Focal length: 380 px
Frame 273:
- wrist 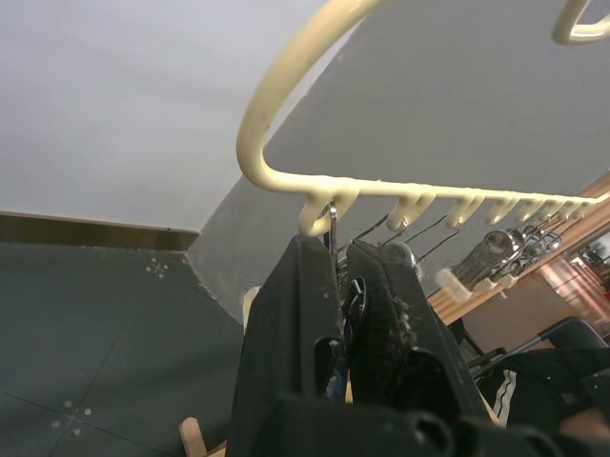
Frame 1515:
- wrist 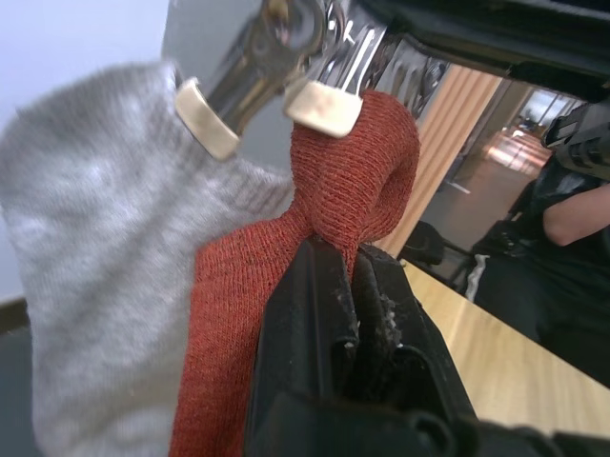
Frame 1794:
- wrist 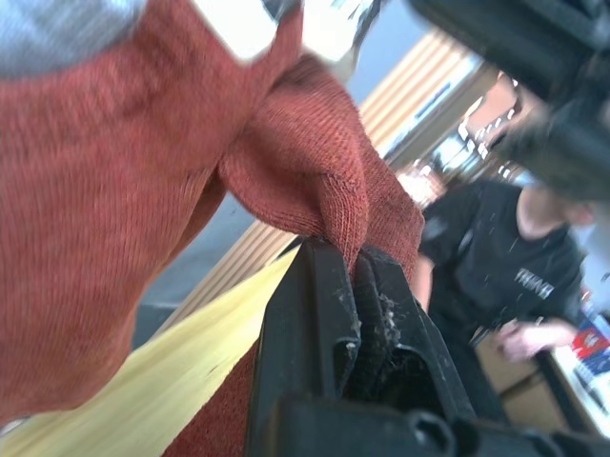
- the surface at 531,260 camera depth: 0.96m
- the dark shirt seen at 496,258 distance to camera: 0.97m
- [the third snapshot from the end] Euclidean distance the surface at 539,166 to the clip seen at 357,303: 0.66m
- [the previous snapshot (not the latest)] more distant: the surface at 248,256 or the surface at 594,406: the surface at 594,406
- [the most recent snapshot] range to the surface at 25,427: 0.18m
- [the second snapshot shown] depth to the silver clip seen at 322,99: 0.09m
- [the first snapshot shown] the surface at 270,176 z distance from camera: 0.08m
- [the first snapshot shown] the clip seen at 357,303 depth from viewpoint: 0.08m
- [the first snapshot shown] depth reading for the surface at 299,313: 0.06m
